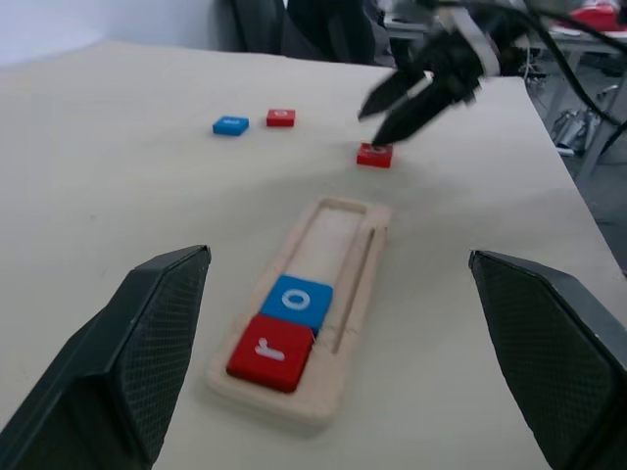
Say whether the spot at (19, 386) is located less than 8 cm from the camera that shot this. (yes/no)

No.

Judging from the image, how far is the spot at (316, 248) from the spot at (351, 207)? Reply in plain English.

Around 5.9 cm, point to point.

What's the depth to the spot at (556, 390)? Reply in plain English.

About 6.8 cm from the camera.

